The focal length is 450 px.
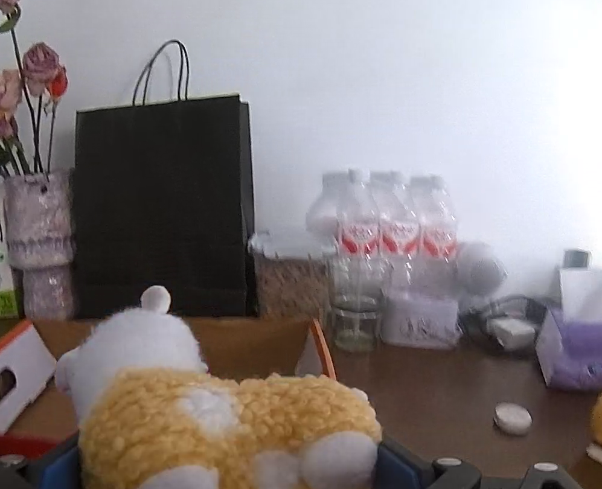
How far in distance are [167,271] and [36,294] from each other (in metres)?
0.23

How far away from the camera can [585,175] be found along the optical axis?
677mm

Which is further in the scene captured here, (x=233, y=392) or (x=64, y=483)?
(x=233, y=392)

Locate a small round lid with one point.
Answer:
[512, 418]

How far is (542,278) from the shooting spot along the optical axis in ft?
2.33

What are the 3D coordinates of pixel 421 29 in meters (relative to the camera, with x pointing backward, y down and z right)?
(-0.645, -0.349, 0.200)

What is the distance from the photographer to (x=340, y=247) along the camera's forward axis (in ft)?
2.12

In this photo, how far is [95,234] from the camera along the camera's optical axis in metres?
0.60

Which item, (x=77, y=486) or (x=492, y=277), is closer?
(x=77, y=486)

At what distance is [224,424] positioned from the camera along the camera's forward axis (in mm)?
104

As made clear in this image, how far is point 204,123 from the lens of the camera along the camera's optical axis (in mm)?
573

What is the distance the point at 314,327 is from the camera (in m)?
0.46

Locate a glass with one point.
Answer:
(354, 323)

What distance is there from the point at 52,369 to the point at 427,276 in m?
0.53

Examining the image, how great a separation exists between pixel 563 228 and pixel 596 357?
0.966ft

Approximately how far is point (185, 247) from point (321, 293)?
0.20 m

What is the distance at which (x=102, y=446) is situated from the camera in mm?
90

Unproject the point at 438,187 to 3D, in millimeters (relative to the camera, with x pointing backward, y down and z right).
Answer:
(-666, -92, 211)

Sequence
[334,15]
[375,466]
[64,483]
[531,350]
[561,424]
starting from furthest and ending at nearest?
[334,15]
[531,350]
[561,424]
[375,466]
[64,483]
